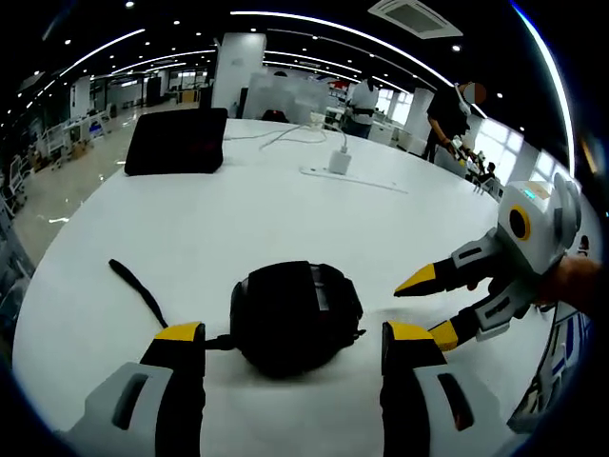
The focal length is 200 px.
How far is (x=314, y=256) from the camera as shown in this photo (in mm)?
246

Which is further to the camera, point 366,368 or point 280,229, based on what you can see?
point 280,229

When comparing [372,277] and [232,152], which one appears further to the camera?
[232,152]

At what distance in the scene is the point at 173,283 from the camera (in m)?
0.177

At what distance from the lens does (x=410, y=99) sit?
185.49 inches

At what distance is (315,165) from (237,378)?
18.46 inches

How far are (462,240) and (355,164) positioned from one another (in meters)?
0.377

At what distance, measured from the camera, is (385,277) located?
0.240 m

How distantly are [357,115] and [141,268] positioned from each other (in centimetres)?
303.9

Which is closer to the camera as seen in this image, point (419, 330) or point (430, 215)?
point (419, 330)

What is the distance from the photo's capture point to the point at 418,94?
174.62 inches

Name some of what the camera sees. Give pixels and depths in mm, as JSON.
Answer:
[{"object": "black strap", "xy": [127, 275], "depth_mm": 158}, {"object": "tape measure", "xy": [297, 303], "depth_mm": 101}]

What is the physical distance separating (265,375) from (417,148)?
20.313ft

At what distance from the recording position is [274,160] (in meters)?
0.465

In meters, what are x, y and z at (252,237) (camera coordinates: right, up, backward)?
(-0.059, -0.006, -0.253)

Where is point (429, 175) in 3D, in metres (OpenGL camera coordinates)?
(0.601, 0.262, -0.760)

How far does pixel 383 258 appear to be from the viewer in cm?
26.6

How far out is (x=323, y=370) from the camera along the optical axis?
0.144 meters
